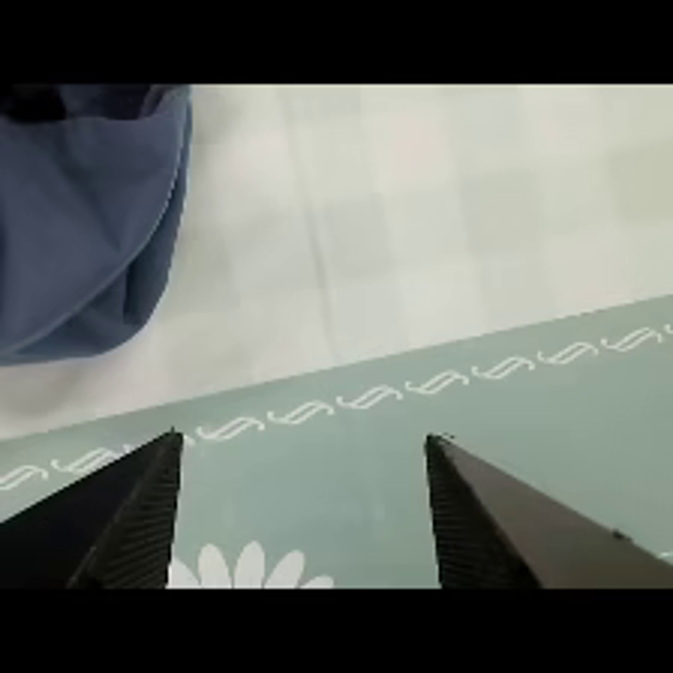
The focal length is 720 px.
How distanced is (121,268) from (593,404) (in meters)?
0.240

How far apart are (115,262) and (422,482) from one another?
180mm

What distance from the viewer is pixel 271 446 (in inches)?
13.81

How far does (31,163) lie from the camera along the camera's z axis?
30.7 centimetres

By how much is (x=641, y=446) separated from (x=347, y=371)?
6.23 inches

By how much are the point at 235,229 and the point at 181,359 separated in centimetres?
6.7

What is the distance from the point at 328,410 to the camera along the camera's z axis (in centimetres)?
35.3

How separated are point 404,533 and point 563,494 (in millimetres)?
85

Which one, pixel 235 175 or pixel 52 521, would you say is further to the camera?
pixel 235 175

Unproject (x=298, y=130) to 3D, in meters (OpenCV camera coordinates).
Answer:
(-0.007, -0.104, 0.344)

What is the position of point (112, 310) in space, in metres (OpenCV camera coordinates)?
(-0.093, -0.017, 0.335)

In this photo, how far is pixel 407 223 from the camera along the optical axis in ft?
1.155

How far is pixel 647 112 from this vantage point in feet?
1.186

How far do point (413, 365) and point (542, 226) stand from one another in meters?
0.095

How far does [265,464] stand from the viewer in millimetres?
351

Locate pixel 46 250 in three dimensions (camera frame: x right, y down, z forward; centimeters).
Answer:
(-11.3, -4.1, 30.5)

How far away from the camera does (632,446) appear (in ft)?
1.216

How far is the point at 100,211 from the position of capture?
31.0 centimetres

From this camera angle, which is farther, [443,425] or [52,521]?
[443,425]

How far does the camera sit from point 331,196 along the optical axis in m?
0.348
